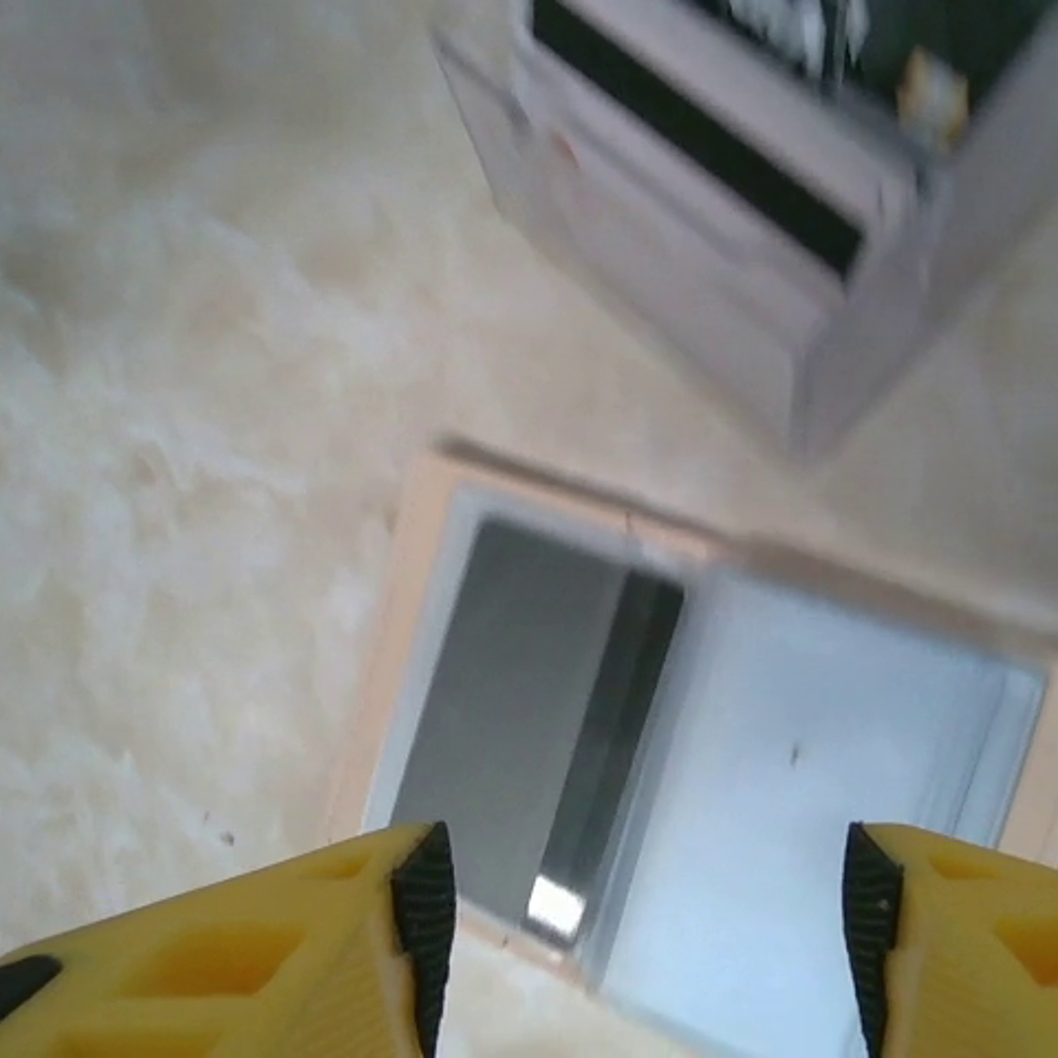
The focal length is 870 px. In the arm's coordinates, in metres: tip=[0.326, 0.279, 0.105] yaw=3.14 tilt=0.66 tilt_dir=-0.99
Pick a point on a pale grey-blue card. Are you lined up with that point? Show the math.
Pale grey-blue card: at (843, 772)
Going straight down, the gripper lands at: (815, 752)
Error right in the image ≈ 0.005 m
Error up in the image ≈ -0.003 m
Image right, in the arm's axes = (cos(yaw), sin(yaw)) = (cos(3.14), sin(3.14)) = (-1.000, 0.002)
Image up, in the arm's axes = (-sin(yaw), cos(yaw)) = (-0.002, -1.000)
Move = error right · image right + error up · image up = 0.005 · (-1.000, 0.002) + (-0.003) · (-0.002, -1.000) = (-0.005, 0.003) m
New position = tip + move = (0.326, 0.279) + (-0.005, 0.003) = (0.321, 0.282) m
Distance to move = √((-0.005)² + 0.003²) = 0.006 m
Lined up (within 0.02 m)? 0.006 < 0.02, so yes
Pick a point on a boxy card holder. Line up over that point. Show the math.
Boxy card holder: at (887, 331)
Going straight down, the gripper lands at: (815, 752)
Error right in the image ≈ 0.017 m
Error up in the image ≈ 0.080 m
Image right, in the arm's axes = (cos(yaw), sin(yaw)) = (cos(3.14), sin(3.14)) = (-1.000, 0.002)
Image up, in the arm's axes = (-sin(yaw), cos(yaw)) = (-0.002, -1.000)
Move = error right · image right + error up · image up = 0.017 · (-1.000, 0.002) + 0.080 · (-0.002, -1.000) = (-0.017, -0.080) m
New position = tip + move = (0.326, 0.279) + (-0.017, -0.080) = (0.309, 0.199) m
Distance to move = √((-0.017)² + (-0.080)²) = 0.082 m
Already lined up (within 0.02 m)? 0.082 ≥ 0.02, so no
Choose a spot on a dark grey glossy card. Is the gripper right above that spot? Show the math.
Dark grey glossy card: at (501, 686)
Going straight down, the gripper lands at: (815, 752)
Error right in the image ≈ -0.072 m
Error up in the image ≈ 0.011 m
Image right, in the arm's axes = (cos(yaw), sin(yaw)) = (cos(3.14), sin(3.14)) = (-1.000, 0.002)
Image up, in the arm's axes = (-sin(yaw), cos(yaw)) = (-0.002, -1.000)
Move = error right · image right + error up · image up = -0.072 · (-1.000, 0.002) + 0.011 · (-0.002, -1.000) = (0.072, -0.011) m
New position = tip + move = (0.326, 0.279) + (0.072, -0.011) = (0.398, 0.268) m
Distance to move = √(0.072² + (-0.011)²) = 0.073 m
Lined up (within 0.02 m)? 0.073 ≥ 0.02, so no
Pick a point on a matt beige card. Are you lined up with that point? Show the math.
Matt beige card: at (404, 635)
Going straight down, the gripper lands at: (815, 752)
Error right in the image ≈ -0.099 m
Error up in the image ≈ 0.023 m
Image right, in the arm's axes = (cos(yaw), sin(yaw)) = (cos(3.14), sin(3.14)) = (-1.000, 0.002)
Image up, in the arm's axes = (-sin(yaw), cos(yaw)) = (-0.002, -1.000)
Move = error right · image right + error up · image up = -0.099 · (-1.000, 0.002) + 0.023 · (-0.002, -1.000) = (0.099, -0.023) m
New position = tip + move = (0.326, 0.279) + (0.099, -0.023) = (0.425, 0.256) m
Distance to move = √(0.099² + (-0.023)²) = 0.102 m
Lined up (within 0.02 m)? 0.102 ≥ 0.02, so no
